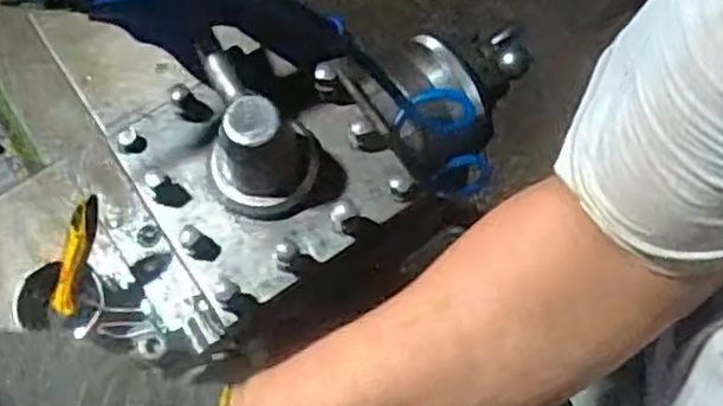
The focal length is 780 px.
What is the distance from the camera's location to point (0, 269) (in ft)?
1.965

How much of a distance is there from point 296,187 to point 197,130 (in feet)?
0.258

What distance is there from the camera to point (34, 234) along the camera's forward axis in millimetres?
599

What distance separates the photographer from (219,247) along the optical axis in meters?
0.433

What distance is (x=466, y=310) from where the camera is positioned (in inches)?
14.35

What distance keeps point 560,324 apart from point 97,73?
0.392 metres

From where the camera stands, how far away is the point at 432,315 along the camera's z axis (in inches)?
14.32

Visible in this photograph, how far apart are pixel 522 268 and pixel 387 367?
0.080 m

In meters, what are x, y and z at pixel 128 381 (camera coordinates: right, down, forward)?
(-0.097, 0.074, 0.322)

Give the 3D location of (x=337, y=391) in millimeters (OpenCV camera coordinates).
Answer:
(-10, 82, 341)

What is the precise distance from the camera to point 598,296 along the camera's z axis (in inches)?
14.68

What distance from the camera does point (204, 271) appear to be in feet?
1.417

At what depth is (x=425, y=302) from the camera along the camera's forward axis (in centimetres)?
37.0

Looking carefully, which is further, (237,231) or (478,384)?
(237,231)

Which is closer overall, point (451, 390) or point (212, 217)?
point (451, 390)

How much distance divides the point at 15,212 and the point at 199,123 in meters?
0.225

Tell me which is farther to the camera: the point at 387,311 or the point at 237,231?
the point at 237,231

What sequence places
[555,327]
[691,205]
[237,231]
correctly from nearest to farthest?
[691,205], [555,327], [237,231]

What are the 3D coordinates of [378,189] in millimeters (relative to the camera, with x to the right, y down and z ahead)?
(9, -7, 433)

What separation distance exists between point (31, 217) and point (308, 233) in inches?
11.03

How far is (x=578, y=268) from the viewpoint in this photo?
373mm

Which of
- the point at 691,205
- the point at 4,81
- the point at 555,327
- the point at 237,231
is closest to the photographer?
the point at 691,205

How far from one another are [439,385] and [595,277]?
91 millimetres
